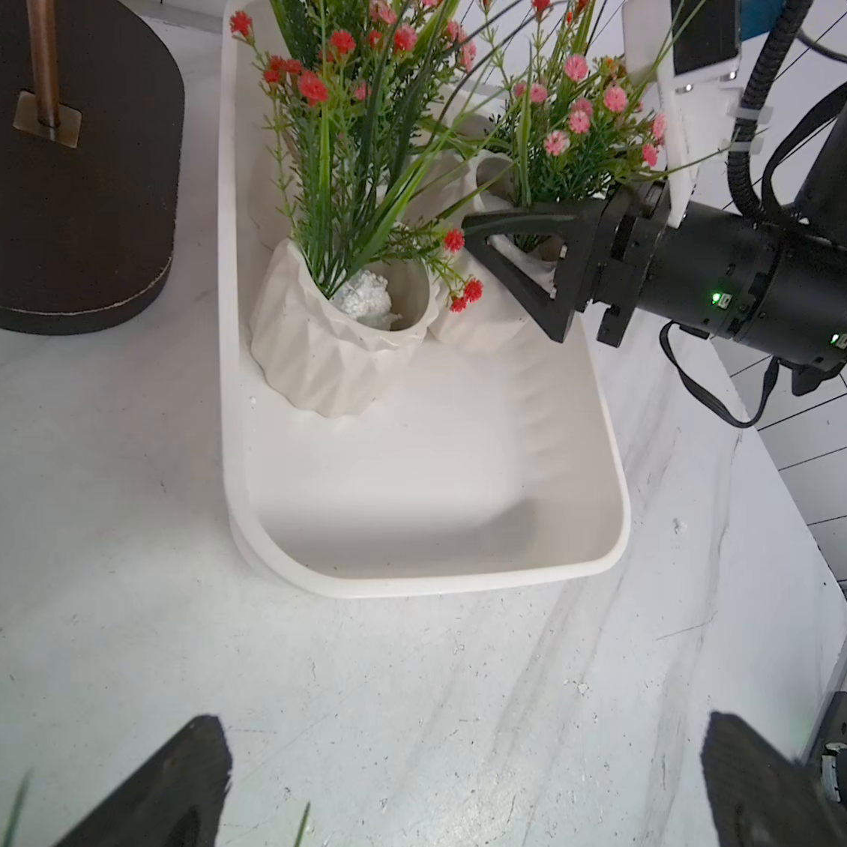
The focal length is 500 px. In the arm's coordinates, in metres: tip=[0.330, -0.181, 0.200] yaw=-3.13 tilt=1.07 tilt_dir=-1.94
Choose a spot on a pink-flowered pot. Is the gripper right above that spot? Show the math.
Pink-flowered pot: at (477, 331)
Where the gripper would land: (229, 734)
Offset right in the image ~ 0.113 m
Offset up in the image ~ 0.238 m
Image right, in the arm's axes = (cos(yaw), sin(yaw)) = (cos(-3.13), sin(-3.13)) = (-1.000, -0.012)
Image up, in the arm's axes = (-sin(yaw), cos(yaw)) = (0.012, -1.000)
Move = offset right * image right + offset up * image up = 0.113 * (-1.000, -0.012) + 0.238 * (0.012, -1.000) = (-0.110, -0.239) m
Goal = tip + move = (0.330, -0.181) + (-0.110, -0.239) = (0.220, -0.420) m
Distance to move = sqrt((-0.110)**2 + (-0.239)**2) = 0.263 m
Lined up (within 0.02 m)? 0.263 >= 0.02, so no
